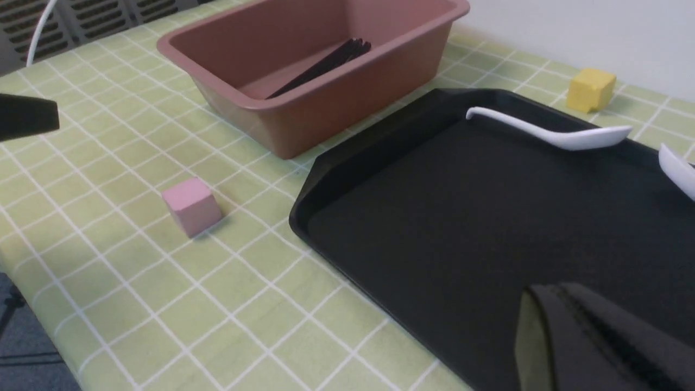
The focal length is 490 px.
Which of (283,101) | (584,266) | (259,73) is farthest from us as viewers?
(259,73)

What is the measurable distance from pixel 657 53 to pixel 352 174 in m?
0.366

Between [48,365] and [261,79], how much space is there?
3.535 feet

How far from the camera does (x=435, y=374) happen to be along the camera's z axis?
0.346 meters

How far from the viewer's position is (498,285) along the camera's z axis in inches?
15.32

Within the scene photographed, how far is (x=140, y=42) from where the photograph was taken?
841mm

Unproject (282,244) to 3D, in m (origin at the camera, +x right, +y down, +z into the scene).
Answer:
(-0.070, 0.037, 0.456)

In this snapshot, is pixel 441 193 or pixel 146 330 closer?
pixel 146 330

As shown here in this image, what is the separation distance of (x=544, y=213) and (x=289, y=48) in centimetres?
42.6

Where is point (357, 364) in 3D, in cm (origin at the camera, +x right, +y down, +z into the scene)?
(0.0, 11.6, 35.8)

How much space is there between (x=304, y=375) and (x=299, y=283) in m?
0.084

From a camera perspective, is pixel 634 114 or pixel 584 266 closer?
pixel 584 266

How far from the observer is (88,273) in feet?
1.498

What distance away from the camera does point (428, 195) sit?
474 mm

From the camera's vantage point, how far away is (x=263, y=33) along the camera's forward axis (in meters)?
0.657

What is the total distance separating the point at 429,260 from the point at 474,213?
7.0 cm

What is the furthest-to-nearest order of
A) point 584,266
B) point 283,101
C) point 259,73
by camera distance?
1. point 259,73
2. point 283,101
3. point 584,266

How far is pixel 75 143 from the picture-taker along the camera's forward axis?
2.053 feet

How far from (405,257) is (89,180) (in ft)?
1.260

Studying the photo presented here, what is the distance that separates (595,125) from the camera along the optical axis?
0.498 m

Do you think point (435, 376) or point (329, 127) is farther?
point (329, 127)

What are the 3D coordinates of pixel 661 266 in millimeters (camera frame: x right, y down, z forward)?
(237, 49, 386)

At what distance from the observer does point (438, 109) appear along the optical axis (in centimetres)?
54.1
